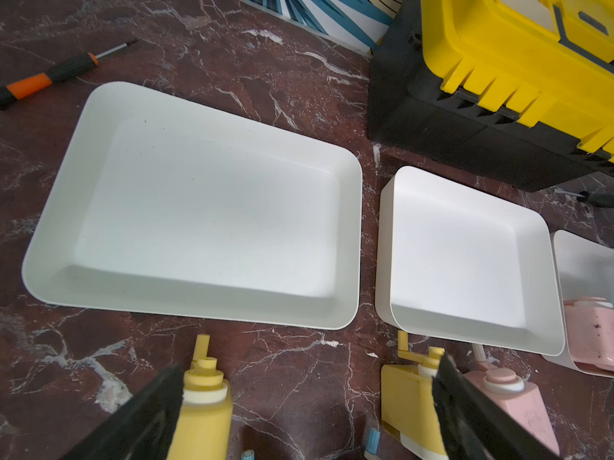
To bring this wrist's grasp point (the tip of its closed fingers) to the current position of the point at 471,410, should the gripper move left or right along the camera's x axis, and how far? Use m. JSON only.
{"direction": "right", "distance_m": 0.047}

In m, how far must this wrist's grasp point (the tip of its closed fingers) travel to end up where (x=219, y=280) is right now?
0.185

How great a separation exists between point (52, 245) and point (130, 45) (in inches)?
8.78

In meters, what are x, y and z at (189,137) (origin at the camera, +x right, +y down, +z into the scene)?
(-0.129, -0.095, 0.283)

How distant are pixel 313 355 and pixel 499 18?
326 millimetres

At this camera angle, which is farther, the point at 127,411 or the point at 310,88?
the point at 310,88

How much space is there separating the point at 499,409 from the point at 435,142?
13.47 inches

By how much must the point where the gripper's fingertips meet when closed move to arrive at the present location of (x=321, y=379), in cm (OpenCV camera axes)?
(1.5, 9.5, 17.3)

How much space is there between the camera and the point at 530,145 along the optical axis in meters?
0.323

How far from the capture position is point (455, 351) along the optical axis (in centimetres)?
33.0

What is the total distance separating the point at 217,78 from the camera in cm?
31.5

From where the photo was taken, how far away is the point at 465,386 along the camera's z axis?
0.078 m

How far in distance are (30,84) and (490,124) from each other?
1.516 feet

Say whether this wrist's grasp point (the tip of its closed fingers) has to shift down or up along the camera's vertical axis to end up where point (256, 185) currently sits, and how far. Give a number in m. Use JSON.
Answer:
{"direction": "up", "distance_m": 0.098}

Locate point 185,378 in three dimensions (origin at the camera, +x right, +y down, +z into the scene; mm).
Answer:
(-82, 94, 175)

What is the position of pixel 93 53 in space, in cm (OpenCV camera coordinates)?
(-22.8, -17.8, 27.5)

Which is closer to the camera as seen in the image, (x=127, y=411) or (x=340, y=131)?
(x=127, y=411)

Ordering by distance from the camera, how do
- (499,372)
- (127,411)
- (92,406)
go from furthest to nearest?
(499,372), (92,406), (127,411)

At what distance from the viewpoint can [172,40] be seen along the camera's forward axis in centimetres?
30.8

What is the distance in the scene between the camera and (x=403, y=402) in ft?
0.811

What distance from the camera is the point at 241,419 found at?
0.238 m

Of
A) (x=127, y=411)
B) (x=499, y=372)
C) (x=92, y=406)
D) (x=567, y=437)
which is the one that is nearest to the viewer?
(x=127, y=411)

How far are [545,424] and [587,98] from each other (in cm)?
30.2

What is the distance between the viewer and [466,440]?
0.079 m

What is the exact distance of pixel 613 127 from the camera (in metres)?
0.276

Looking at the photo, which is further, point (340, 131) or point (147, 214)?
point (340, 131)

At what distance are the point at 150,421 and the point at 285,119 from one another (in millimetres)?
318
